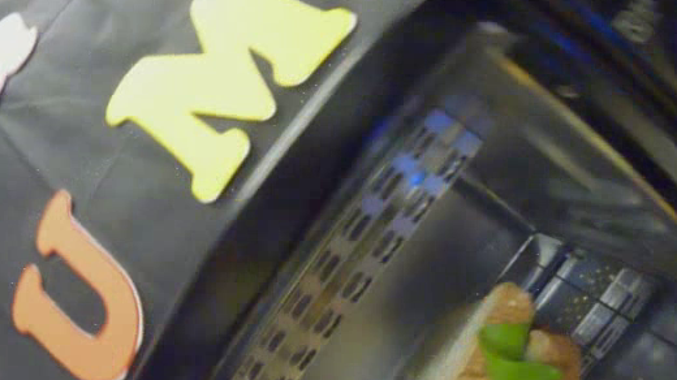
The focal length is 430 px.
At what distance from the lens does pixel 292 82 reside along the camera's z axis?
0.518 meters

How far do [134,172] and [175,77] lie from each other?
15.5cm

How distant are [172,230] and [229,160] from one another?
131mm

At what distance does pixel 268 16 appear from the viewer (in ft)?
1.709

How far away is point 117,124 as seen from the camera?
55.1 cm

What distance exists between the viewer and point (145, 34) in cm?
56.0

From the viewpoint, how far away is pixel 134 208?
21.05 inches

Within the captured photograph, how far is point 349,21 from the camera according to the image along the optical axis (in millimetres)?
514

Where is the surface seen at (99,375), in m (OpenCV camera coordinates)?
(-0.423, 0.320, 0.550)

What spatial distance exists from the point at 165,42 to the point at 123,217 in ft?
0.956

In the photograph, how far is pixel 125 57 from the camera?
1.836ft

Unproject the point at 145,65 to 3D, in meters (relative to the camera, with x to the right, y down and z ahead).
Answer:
(-0.293, -0.212, 0.546)

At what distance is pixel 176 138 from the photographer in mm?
534

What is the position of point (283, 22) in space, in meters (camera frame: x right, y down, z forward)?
(-0.084, -0.253, 0.518)

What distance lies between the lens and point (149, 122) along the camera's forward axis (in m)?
0.540
